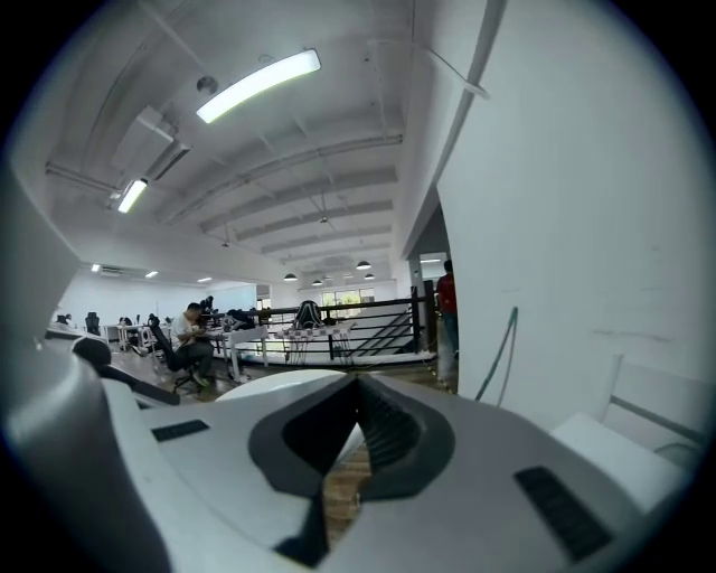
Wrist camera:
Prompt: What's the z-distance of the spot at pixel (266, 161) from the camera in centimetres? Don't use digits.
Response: two hundred eight centimetres

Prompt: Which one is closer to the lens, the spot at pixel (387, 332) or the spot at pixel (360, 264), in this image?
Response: the spot at pixel (387, 332)

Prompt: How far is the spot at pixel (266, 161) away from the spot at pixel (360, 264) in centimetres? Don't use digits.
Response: three hundred thirty-one centimetres

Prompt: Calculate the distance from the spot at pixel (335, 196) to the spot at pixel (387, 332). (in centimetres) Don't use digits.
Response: three hundred twenty-two centimetres

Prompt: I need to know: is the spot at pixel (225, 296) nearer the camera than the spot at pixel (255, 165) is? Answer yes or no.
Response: no

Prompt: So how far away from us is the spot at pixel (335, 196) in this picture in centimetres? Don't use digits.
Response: three hundred sixty centimetres

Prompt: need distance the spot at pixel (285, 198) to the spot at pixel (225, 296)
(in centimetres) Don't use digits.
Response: three hundred four centimetres

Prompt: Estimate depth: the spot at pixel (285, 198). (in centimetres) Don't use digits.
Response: three hundred twenty-nine centimetres

